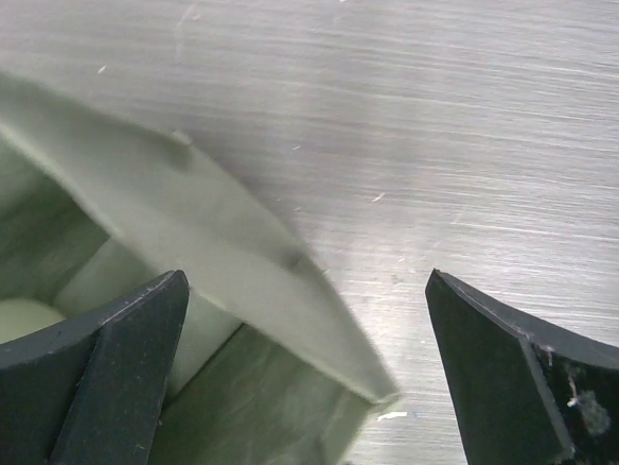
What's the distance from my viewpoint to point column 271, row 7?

Roughly 427 mm from the viewpoint.

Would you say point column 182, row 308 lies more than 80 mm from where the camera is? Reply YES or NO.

YES

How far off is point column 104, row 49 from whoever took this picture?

Roughly 426 mm from the viewpoint.

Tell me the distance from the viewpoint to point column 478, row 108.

About 443 mm from the camera.

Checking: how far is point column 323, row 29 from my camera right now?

I'd estimate 431 mm.

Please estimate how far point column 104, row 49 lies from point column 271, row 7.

Estimated: 178 mm.

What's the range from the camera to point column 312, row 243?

It's roughly 450 mm from the lens.

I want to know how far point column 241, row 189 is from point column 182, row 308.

My estimate is 298 mm.

